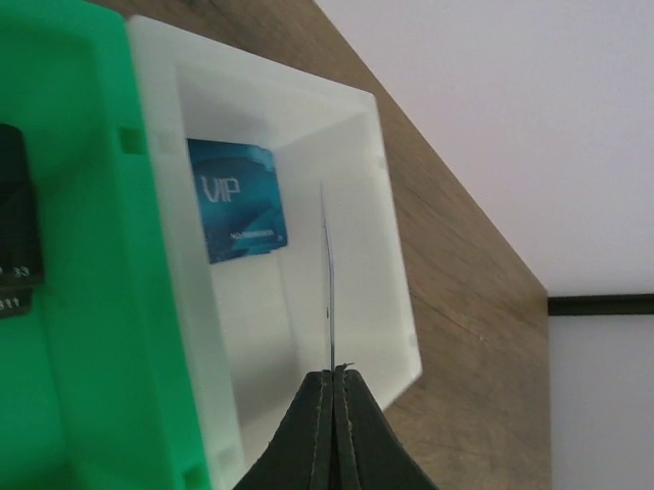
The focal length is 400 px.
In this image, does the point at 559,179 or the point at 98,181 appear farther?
the point at 559,179

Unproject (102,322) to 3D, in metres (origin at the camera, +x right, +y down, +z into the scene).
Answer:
(-0.065, 0.021, 0.113)

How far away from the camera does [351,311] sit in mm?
211

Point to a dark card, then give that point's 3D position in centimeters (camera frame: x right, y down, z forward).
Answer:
[15, 219], at (-10.2, -0.9, 12.8)

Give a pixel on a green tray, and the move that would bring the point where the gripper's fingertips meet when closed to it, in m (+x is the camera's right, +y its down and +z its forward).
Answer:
(133, 338), offset (-0.051, -0.012, 0.007)

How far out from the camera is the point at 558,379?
717mm

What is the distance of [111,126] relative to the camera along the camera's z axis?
0.324 ft

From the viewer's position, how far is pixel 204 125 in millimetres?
170

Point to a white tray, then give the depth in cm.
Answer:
[394,267], 19.6 cm

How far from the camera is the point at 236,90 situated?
142mm

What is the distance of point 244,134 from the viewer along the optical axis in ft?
0.633

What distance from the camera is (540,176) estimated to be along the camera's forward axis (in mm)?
449

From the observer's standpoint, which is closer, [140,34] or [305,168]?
[140,34]

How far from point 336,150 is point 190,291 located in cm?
12.1

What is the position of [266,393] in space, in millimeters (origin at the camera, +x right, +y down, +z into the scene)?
(-36, 79, 218)

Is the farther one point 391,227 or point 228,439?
point 391,227

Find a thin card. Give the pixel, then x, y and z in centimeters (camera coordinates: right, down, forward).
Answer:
[328, 276], at (-0.1, 1.5, 21.8)

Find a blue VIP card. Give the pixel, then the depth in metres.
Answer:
(237, 201), 0.200 metres

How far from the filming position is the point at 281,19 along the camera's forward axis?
271mm

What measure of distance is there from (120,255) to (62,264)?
0.042 metres

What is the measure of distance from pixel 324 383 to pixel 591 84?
14.48 inches

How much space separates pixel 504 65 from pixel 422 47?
2.75 inches
